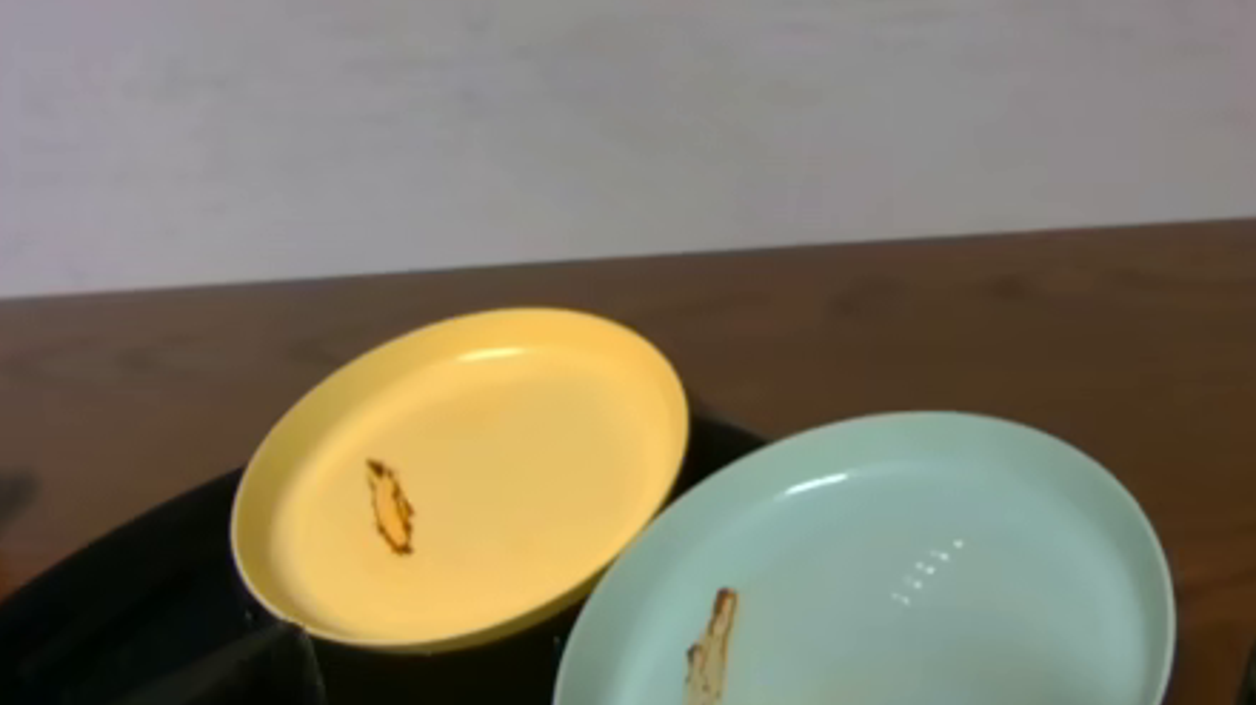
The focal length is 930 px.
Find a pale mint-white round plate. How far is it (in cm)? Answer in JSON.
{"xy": [866, 666], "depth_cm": 29.8}
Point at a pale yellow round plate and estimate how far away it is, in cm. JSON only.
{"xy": [461, 478], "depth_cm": 39.1}
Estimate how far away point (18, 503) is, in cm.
45.0
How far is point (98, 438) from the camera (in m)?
0.497
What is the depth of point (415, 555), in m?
0.359
